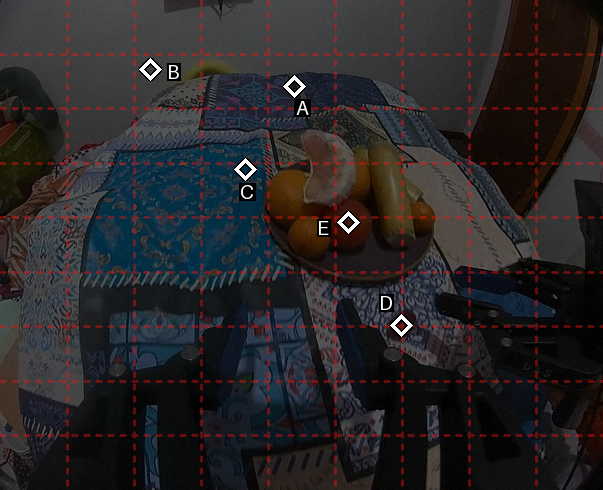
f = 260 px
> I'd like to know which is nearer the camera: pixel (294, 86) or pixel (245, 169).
The nearer one is pixel (245, 169).
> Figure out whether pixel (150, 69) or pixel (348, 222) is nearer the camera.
Pixel (348, 222) sits closer.
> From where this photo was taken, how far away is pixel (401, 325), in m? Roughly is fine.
About 0.20 meters from the camera.
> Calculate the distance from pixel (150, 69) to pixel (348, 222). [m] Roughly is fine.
Approximately 1.29 meters.
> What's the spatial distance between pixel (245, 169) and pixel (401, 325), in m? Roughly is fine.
Looks like 0.26 meters.
